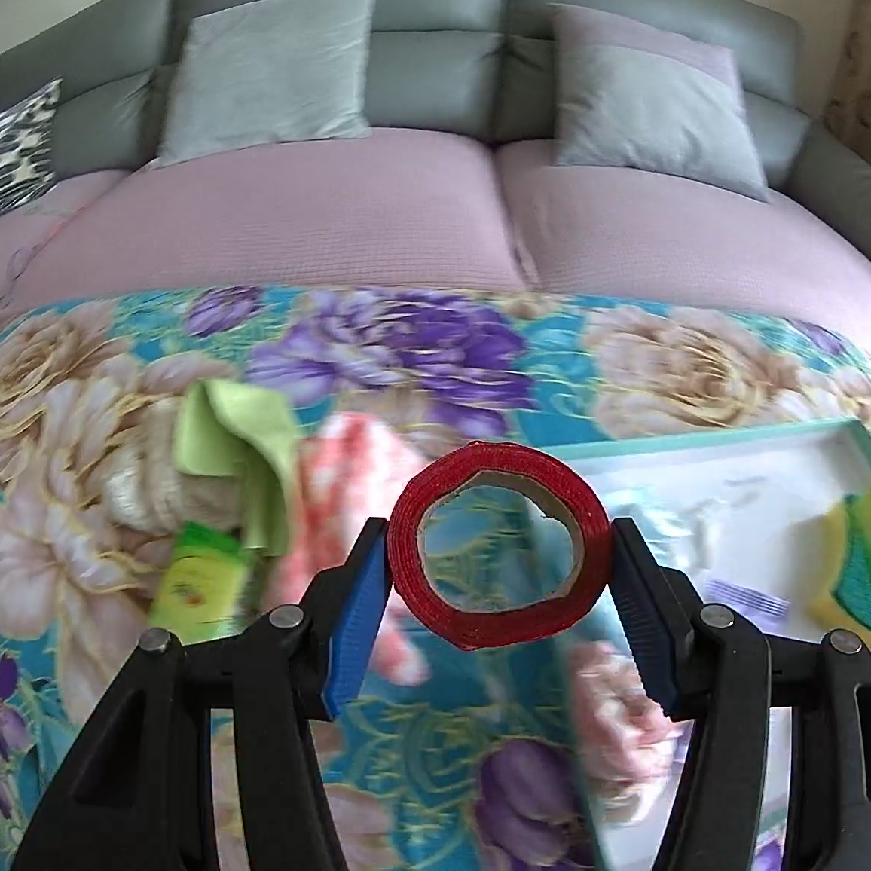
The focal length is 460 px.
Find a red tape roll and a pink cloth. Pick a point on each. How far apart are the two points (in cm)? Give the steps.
Red tape roll: pixel (542, 478), depth: about 11.7 cm
Pink cloth: pixel (592, 230), depth: about 51.0 cm
Offset across the image: about 25.2 cm
Depth offset = 51.0 - 11.7 = 39.3 cm
Total distance = sqrt(offset across the image^2 + depth offset^2) = sqrt(25.2^2 + 39.3^2) = 46.7 cm
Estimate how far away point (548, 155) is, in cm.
70.2
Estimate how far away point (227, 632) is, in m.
0.170
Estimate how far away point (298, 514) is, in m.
0.195
